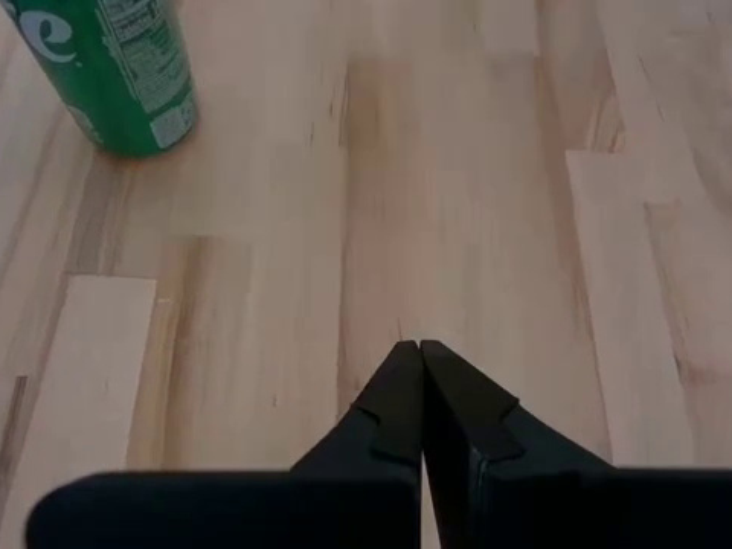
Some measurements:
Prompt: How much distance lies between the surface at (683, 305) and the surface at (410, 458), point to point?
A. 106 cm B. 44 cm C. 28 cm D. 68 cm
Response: C. 28 cm

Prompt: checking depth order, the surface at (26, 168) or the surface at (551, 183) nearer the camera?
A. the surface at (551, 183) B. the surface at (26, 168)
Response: B. the surface at (26, 168)

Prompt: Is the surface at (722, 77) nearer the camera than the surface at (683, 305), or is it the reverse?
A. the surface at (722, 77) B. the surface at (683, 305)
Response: B. the surface at (683, 305)

